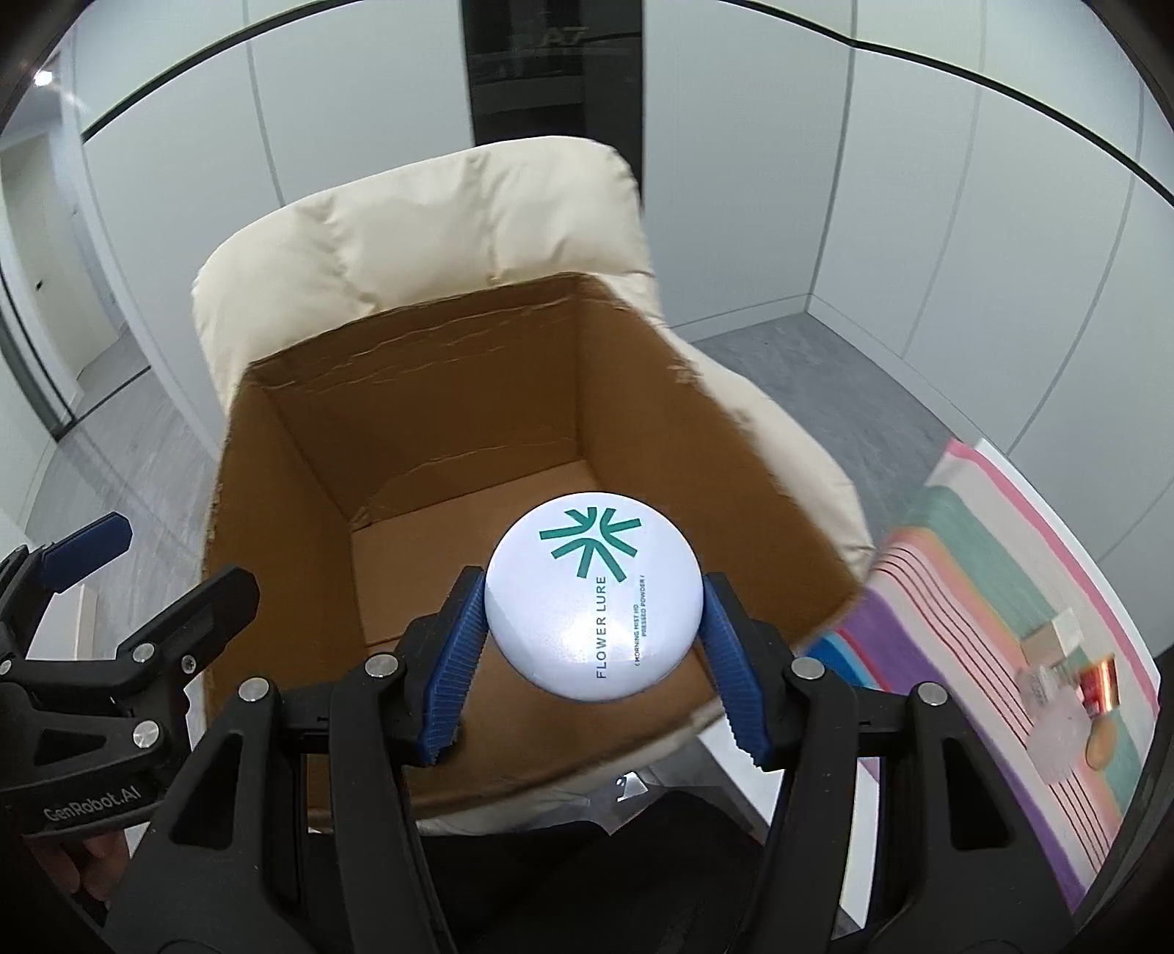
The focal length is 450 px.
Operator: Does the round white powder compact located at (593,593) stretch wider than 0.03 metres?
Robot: yes
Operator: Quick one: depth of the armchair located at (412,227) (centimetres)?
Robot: 40.3 centimetres
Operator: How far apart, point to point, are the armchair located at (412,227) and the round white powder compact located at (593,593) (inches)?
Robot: 17.6 inches
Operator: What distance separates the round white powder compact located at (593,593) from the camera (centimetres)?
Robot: 10.5 centimetres
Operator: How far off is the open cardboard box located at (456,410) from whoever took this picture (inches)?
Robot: 15.1 inches
